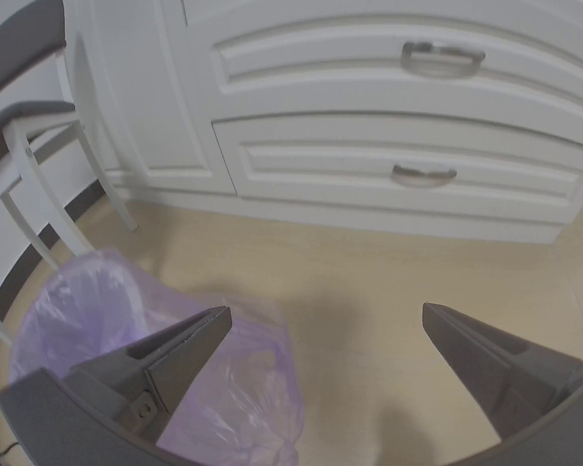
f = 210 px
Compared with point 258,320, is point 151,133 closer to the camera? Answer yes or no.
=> no
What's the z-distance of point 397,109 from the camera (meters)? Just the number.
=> 0.234
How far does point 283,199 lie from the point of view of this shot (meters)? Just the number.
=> 0.461
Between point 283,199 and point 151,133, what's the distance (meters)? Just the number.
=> 0.393
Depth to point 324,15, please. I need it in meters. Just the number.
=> 0.176
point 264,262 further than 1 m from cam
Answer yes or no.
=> no
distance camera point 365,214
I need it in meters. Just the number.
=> 0.410
